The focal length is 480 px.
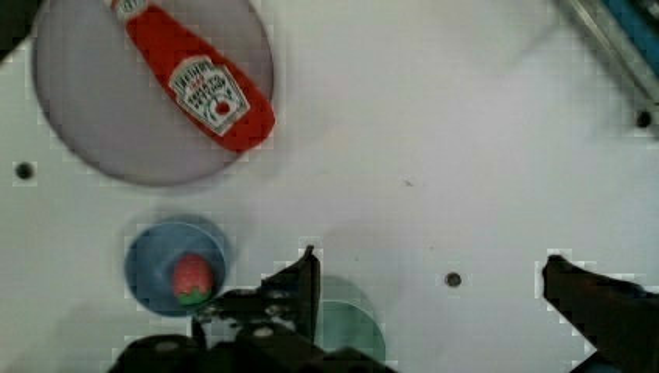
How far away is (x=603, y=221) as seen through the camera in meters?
0.512

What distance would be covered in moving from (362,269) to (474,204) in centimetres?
14.1

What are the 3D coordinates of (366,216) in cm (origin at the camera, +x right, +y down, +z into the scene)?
(3.2, 3.9, 52.8)

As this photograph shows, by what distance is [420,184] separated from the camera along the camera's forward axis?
52.9 cm

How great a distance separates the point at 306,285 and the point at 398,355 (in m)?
0.416

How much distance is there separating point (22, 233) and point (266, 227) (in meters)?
0.252

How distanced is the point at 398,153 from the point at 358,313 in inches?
7.04

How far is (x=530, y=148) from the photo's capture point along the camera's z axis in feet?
1.724

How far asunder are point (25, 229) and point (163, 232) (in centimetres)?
14.7

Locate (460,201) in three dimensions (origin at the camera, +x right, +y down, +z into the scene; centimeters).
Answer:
(13.5, 2.2, 52.4)

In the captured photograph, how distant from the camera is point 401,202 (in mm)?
528

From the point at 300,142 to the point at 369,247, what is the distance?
139 mm

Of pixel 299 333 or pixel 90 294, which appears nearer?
pixel 299 333

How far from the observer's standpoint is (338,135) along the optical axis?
53.2cm

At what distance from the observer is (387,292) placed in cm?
51.5

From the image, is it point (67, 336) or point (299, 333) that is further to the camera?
point (67, 336)

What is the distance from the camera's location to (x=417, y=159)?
531 mm

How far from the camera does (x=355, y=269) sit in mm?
518

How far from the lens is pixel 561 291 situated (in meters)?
0.150

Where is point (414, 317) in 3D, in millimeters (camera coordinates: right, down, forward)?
(82, 145, 510)
